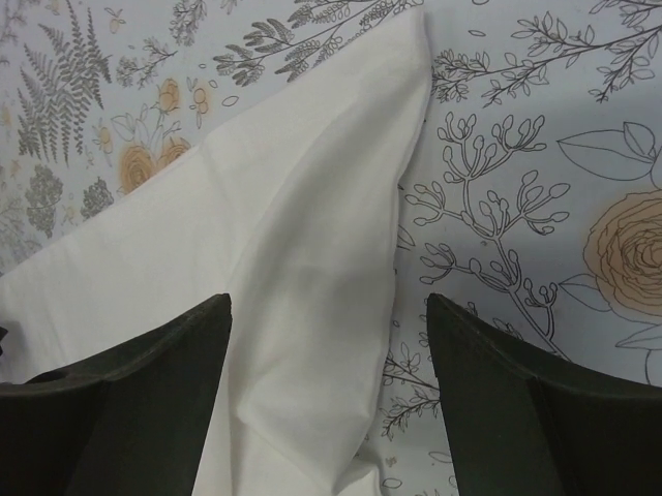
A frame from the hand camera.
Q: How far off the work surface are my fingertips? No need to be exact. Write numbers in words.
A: three centimetres
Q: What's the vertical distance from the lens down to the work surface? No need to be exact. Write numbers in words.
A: fifteen centimetres
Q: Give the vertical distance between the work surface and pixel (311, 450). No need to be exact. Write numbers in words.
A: two centimetres
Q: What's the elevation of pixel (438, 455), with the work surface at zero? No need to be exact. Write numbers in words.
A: zero centimetres
